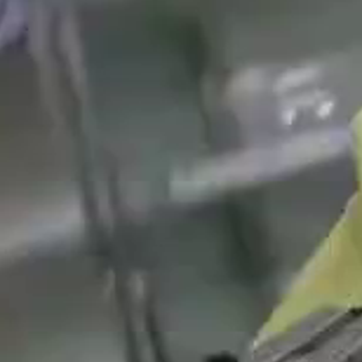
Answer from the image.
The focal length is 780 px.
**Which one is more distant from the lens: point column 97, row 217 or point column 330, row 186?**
I'd go with point column 330, row 186.

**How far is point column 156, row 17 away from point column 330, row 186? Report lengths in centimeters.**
They're about 44 cm apart.

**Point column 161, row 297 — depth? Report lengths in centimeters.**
Maybe 112 cm.

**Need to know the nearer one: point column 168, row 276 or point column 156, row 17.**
It looks like point column 168, row 276 is nearer.

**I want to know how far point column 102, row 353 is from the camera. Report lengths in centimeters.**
Looks like 163 cm.

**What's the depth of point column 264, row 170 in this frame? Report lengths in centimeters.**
111 cm.

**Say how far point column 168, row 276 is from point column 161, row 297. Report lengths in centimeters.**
~5 cm

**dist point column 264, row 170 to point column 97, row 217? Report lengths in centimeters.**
About 23 cm.

